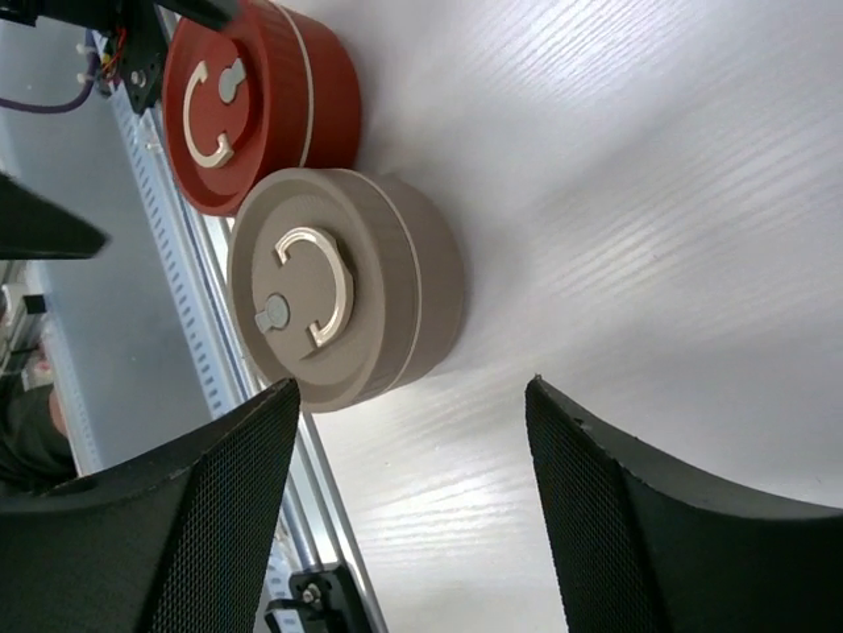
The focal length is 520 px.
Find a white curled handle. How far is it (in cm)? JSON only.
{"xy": [323, 335], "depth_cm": 23.4}
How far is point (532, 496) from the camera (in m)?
0.247
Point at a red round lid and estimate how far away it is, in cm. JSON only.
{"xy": [261, 95], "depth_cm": 25.3}
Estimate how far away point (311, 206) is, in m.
0.234
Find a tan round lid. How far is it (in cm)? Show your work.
Pixel: (347, 277)
Edge pixels: (346, 170), (346, 405)
Size in pixels = 405 − 170 = 235 px
Actual size ≈ 10.4 cm
Distance from the camera = focal length × actual size / size in pixels = 520 × 10.4 / 235 = 23.0 cm
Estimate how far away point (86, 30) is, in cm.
52.0
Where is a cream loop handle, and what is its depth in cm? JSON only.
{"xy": [220, 157], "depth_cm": 27.2}
